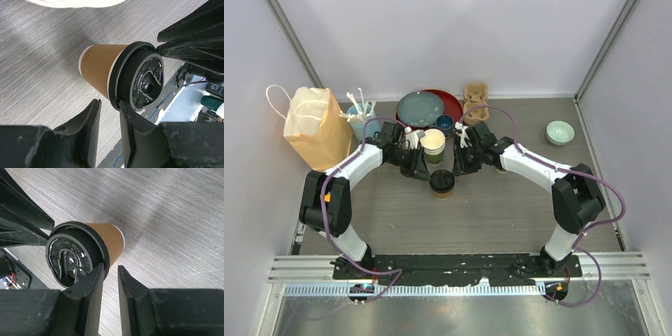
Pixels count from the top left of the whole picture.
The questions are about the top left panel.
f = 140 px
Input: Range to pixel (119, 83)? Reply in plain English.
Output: Pixel (119, 83) appears at a camera distance of 5.5 inches.
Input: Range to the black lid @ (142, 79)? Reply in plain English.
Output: The black lid @ (142, 79) appears at a camera distance of 5.9 inches.
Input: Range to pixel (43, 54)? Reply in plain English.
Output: Pixel (43, 54) appears at a camera distance of 6.9 inches.
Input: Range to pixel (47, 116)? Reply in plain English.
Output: Pixel (47, 116) appears at a camera distance of 8.1 inches.
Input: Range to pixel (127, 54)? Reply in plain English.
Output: Pixel (127, 54) appears at a camera distance of 5.3 inches.
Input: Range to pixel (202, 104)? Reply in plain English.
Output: Pixel (202, 104) appears at a camera distance of 33.5 inches.
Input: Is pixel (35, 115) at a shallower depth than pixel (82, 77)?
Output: yes
